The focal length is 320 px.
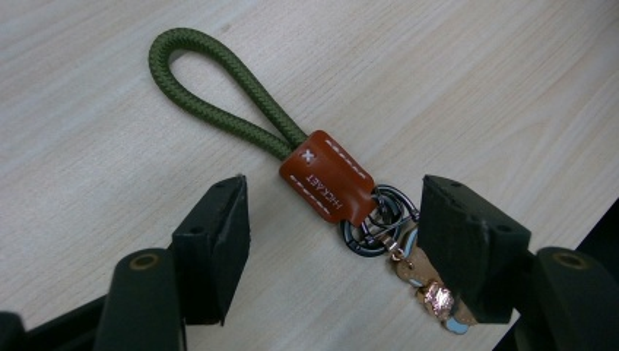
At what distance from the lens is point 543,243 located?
0.519 ft

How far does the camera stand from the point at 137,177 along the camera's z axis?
113 millimetres

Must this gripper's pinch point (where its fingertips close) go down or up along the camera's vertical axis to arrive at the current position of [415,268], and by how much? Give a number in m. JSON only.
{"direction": "down", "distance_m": 0.033}

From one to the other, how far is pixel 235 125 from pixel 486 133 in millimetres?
120

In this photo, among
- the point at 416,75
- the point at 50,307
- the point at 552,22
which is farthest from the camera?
the point at 552,22

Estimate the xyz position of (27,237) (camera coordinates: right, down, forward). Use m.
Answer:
(-0.093, 0.021, 0.104)

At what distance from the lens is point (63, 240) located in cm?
10.7

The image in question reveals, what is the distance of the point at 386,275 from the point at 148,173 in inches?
4.08

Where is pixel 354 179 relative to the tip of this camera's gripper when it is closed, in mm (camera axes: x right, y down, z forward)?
(7, -5, 8)

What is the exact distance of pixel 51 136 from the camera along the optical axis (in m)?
0.11

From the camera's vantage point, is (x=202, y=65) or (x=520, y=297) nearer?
(x=520, y=297)

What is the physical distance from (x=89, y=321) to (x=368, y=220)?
9.5 cm

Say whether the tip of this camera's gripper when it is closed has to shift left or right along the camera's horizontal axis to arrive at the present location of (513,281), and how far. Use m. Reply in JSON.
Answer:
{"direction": "right", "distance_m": 0.035}

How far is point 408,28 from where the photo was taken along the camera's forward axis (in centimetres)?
14.5

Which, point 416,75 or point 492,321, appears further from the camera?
point 416,75

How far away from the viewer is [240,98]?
124 millimetres

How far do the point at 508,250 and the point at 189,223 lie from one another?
0.07 m

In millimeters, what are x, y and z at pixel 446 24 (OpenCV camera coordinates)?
(66, -72, 151)

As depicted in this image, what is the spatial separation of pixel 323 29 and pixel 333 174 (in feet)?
0.21

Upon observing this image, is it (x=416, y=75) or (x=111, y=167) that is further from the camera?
(x=416, y=75)

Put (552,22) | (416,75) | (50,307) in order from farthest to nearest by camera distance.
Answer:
(552,22), (416,75), (50,307)

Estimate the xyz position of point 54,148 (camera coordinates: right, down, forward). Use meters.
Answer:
(-0.087, -0.009, 0.107)

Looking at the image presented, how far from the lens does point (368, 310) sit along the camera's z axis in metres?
0.13

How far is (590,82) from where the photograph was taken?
0.567 ft

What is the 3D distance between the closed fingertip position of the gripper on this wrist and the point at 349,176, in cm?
1.1

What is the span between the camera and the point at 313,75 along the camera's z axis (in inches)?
5.21
